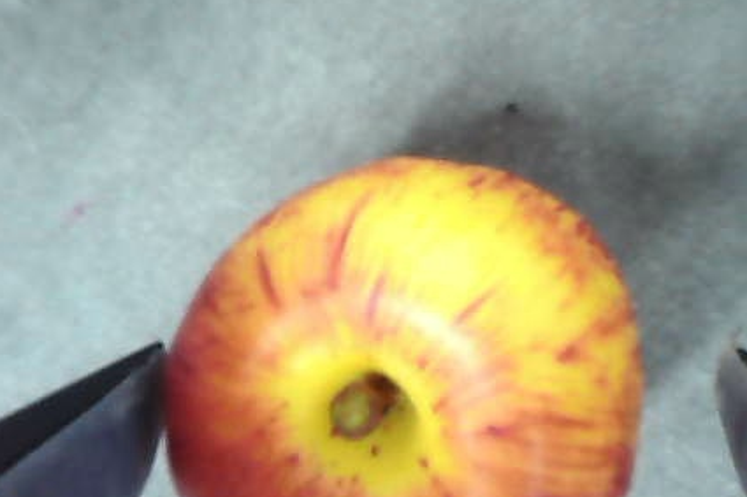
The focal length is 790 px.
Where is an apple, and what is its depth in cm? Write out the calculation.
Position in the image: (406, 362)
Opposite edges: (169, 437), (638, 348)
Apparent size = √((638 - 169)² + (437 - 348)²) = 477 px
Real size ≈ 6.5 cm
Depth = focal length · real size / apparent size = 790 · 6.5 / 477 = 10.8 cm
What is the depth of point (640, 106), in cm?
15.4
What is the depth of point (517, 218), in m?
0.103
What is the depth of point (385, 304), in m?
0.098
